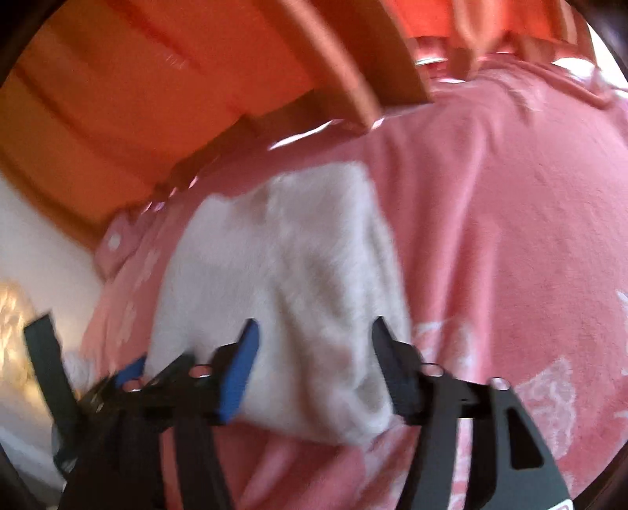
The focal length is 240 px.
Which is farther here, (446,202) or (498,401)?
(446,202)

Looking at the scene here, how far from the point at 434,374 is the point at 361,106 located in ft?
1.123

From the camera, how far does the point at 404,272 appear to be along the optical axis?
0.625 feet

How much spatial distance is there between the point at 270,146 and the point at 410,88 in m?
0.286

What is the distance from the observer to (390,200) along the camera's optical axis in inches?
9.40

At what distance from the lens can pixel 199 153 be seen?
18.45 inches

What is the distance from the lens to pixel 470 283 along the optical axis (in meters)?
0.163

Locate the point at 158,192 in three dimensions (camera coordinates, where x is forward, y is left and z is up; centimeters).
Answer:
(54.5, 42.1, 19.7)

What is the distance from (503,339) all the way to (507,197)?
14.1 centimetres

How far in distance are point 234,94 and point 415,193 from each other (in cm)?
33.7

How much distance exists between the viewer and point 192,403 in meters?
0.058

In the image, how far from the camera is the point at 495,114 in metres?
0.225

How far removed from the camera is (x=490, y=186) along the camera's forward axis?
19.2cm

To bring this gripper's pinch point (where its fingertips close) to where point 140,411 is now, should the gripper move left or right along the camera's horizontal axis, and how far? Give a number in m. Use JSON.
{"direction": "left", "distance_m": 0.055}

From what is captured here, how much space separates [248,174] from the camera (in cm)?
42.0

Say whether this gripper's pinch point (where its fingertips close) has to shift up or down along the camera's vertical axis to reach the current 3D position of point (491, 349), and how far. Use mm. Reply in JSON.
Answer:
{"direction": "down", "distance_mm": 26}

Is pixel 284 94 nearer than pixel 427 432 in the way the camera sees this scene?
No

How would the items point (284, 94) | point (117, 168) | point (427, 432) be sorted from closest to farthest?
1. point (427, 432)
2. point (284, 94)
3. point (117, 168)

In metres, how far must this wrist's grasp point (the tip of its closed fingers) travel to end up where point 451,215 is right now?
0.165

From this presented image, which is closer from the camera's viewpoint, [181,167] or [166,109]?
[166,109]

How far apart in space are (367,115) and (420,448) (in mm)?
374

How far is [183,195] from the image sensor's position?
21.75 inches

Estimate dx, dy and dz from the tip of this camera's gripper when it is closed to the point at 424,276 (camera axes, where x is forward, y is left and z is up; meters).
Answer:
(0.051, -0.088, 0.027)

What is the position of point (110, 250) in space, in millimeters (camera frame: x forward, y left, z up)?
(567, 637, 45)

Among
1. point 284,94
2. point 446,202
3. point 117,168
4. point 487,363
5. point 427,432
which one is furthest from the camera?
point 117,168

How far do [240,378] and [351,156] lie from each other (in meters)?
0.311

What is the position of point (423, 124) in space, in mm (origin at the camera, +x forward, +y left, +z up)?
(273, -154, 196)
